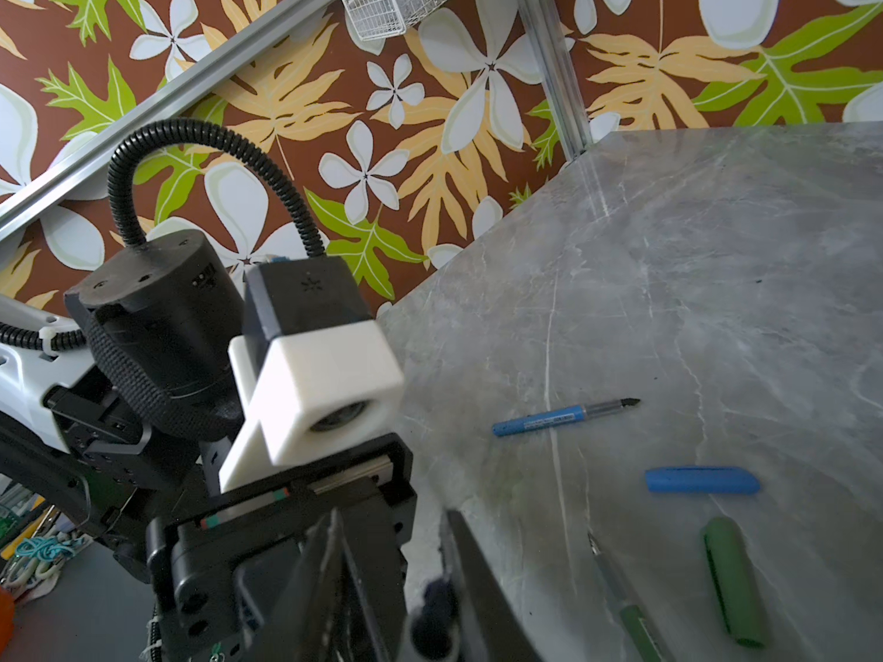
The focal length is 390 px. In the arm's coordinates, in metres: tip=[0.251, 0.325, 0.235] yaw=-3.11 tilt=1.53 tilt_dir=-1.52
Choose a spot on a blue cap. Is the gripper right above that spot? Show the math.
Blue cap: at (699, 480)
Spot straight below the gripper: below the image
Offset right in the image ≈ 0.114 m
Offset up in the image ≈ 0.108 m
Image right, in the arm's axes = (cos(yaw), sin(yaw)) = (cos(-3.11), sin(-3.11)) = (-1.000, -0.032)
Image up, in the arm's axes = (-sin(yaw), cos(yaw)) = (0.032, -1.000)
Move = offset right × image right + offset up × image up = 0.114 × (-1.000, -0.032) + 0.108 × (0.032, -1.000) = (-0.111, -0.112) m
Target = tip + move = (0.251, 0.325) + (-0.111, -0.112) = (0.140, 0.213) m
Distance to move = √((-0.111)² + (-0.112)²) = 0.158 m
Lined up (within 0.02 m)? 0.158 ≥ 0.02, so no
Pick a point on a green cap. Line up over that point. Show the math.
Green cap: at (730, 565)
Spot straight below the gripper: below the image
Offset right in the image ≈ 0.101 m
Offset up in the image ≈ 0.064 m
Image right, in the arm's axes = (cos(yaw), sin(yaw)) = (cos(-3.11), sin(-3.11)) = (-1.000, -0.032)
Image up, in the arm's axes = (-sin(yaw), cos(yaw)) = (0.032, -1.000)
Move = offset right × image right + offset up × image up = 0.101 × (-1.000, -0.032) + 0.064 × (0.032, -1.000) = (-0.099, -0.067) m
Target = tip + move = (0.251, 0.325) + (-0.099, -0.067) = (0.152, 0.258) m
Distance to move = √((-0.099)² + (-0.067)²) = 0.120 m
Lined up before moving (within 0.02 m)? 0.120 ≥ 0.02, so no
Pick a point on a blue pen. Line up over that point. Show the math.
Blue pen: at (582, 412)
Spot straight below the gripper: below the image
Offset right in the image ≈ 0.075 m
Offset up in the image ≈ 0.189 m
Image right, in the arm's axes = (cos(yaw), sin(yaw)) = (cos(-3.11), sin(-3.11)) = (-1.000, -0.032)
Image up, in the arm's axes = (-sin(yaw), cos(yaw)) = (0.032, -1.000)
Move = offset right × image right + offset up × image up = 0.075 × (-1.000, -0.032) + 0.189 × (0.032, -1.000) = (-0.069, -0.191) m
Target = tip + move = (0.251, 0.325) + (-0.069, -0.191) = (0.182, 0.134) m
Distance to move = √((-0.069)² + (-0.191)²) = 0.203 m
Lined up before moving (within 0.02 m)? 0.203 ≥ 0.02, so no
